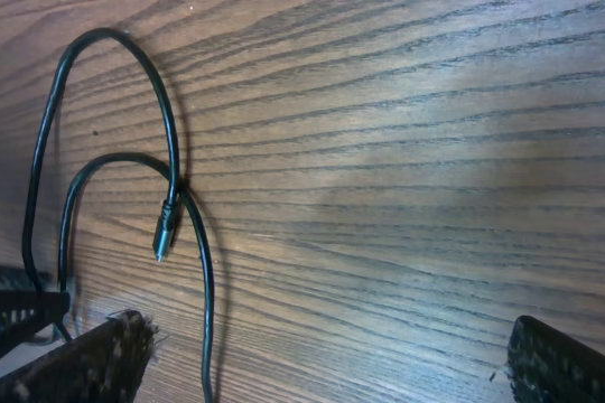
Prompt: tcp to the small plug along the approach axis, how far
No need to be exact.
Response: 4 inches

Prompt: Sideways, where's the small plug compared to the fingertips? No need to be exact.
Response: 4 inches left

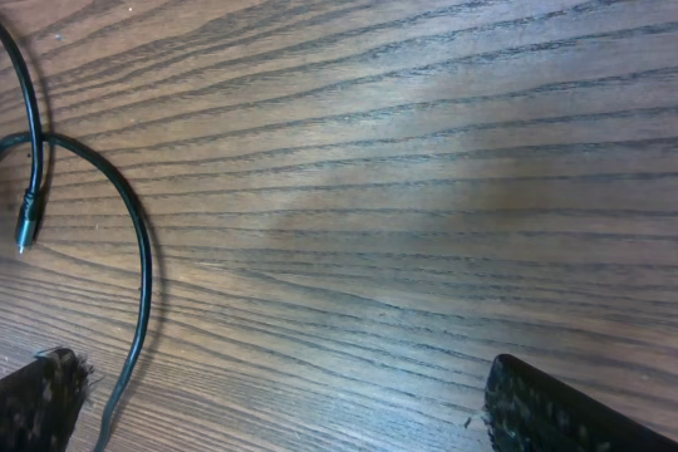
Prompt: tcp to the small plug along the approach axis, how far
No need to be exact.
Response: 5 inches

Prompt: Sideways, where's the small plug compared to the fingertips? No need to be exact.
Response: 6 inches left

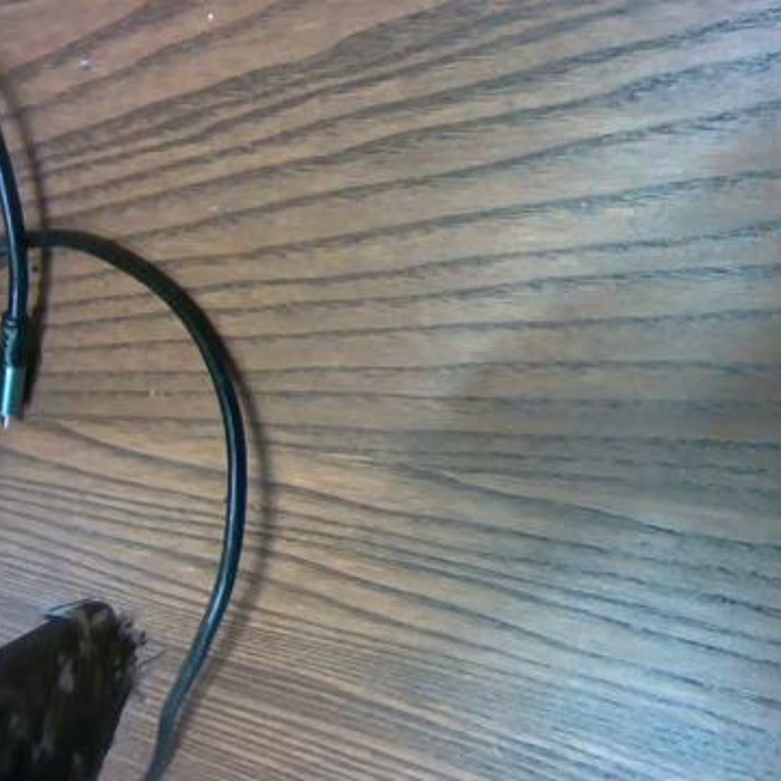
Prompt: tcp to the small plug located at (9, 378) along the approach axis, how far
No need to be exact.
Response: 5 inches

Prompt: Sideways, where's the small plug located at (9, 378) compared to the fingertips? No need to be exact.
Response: 6 inches left

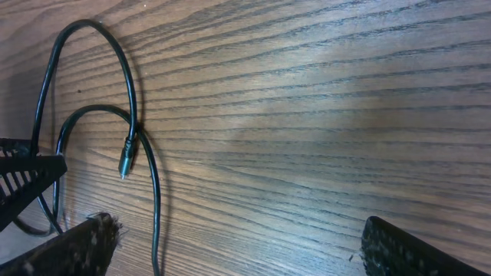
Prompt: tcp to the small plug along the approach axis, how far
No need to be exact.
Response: 4 inches

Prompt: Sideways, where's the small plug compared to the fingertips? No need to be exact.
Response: 4 inches left

